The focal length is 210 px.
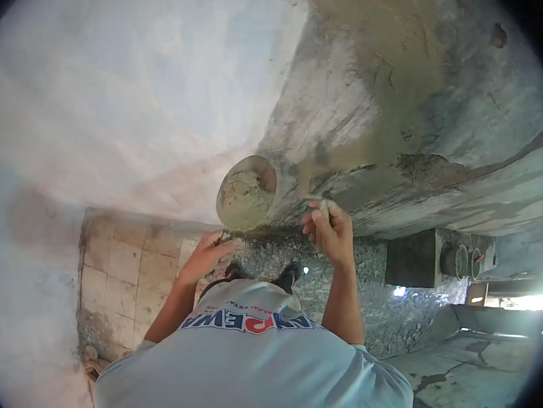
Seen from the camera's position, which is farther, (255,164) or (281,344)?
(255,164)

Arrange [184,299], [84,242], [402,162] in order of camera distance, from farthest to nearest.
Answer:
[84,242], [402,162], [184,299]

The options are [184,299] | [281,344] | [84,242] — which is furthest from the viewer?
[84,242]

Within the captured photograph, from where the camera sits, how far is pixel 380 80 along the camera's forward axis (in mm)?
243

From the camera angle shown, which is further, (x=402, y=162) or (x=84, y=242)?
(x=84, y=242)

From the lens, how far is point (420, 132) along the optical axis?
0.329 m

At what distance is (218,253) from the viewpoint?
0.397m

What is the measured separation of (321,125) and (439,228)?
4.565 feet

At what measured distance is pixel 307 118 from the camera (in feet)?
1.201

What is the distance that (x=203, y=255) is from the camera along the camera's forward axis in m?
0.393

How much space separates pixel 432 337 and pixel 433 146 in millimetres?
2619

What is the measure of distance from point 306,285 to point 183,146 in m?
1.348

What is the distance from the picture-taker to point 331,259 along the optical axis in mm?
403

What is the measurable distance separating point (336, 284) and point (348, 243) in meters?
0.094

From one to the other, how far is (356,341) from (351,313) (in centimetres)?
7.5

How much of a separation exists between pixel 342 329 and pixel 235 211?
13.44 inches

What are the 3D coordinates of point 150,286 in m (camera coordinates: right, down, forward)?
(-0.914, 0.624, 1.303)

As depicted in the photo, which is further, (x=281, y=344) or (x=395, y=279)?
(x=395, y=279)

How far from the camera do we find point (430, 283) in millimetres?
1105

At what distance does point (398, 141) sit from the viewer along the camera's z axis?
0.385m

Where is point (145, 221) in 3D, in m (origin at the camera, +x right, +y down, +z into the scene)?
(-0.949, 0.123, 1.367)

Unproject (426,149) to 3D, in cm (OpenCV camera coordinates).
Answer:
(37.3, -13.3, 38.2)

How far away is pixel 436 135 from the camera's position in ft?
1.055
